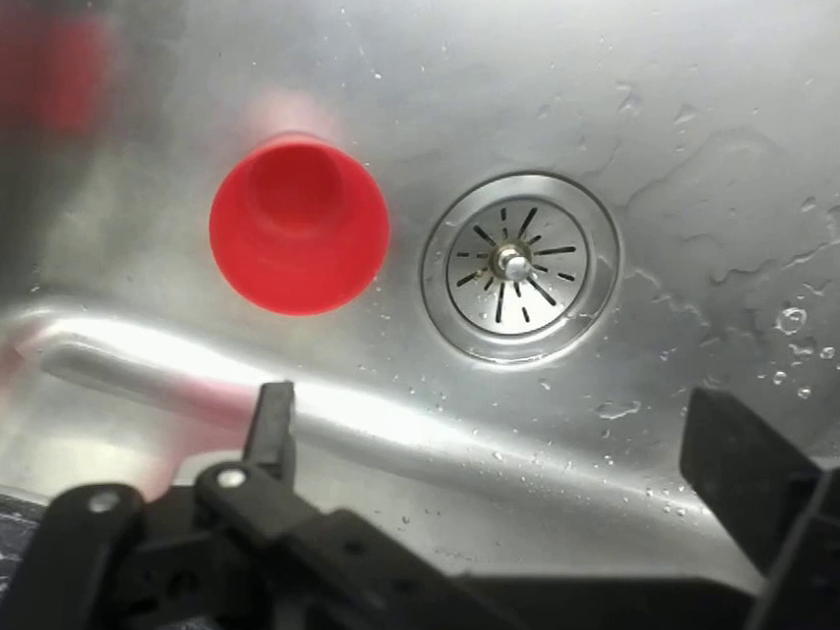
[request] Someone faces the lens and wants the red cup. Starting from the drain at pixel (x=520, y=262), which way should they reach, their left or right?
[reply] right
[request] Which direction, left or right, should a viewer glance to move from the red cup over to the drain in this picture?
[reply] right
